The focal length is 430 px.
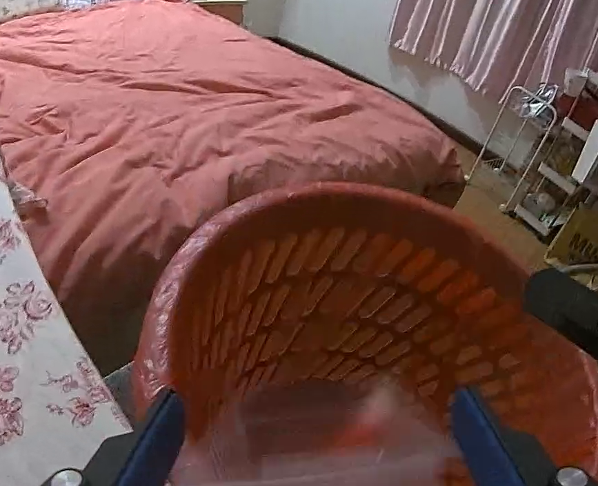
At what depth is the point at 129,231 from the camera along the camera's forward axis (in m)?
0.576

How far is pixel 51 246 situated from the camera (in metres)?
0.501

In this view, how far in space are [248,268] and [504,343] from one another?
0.196 meters

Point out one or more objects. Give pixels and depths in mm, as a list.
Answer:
- orange slatted waste basket [371,279]: 340 mm
- pink duvet [156,114]: 864 mm

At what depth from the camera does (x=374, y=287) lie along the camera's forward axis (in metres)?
0.343

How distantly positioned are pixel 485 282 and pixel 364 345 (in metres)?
0.134

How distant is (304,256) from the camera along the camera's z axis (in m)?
0.314

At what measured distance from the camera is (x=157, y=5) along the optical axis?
167.4 cm

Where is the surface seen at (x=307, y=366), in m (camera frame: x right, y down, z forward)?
(0.007, 0.117, 0.393)

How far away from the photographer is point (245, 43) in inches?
54.22

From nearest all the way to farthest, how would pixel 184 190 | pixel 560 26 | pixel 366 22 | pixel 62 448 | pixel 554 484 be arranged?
pixel 554 484 → pixel 62 448 → pixel 184 190 → pixel 560 26 → pixel 366 22

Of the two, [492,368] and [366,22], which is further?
[366,22]

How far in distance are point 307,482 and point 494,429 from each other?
0.195 ft

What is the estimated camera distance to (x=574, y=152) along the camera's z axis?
1.550 m

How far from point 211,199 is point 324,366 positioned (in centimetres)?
36.1

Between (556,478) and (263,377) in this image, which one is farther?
(263,377)

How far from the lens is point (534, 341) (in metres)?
0.262

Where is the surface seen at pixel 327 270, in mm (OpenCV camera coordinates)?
(22, 21, 329)
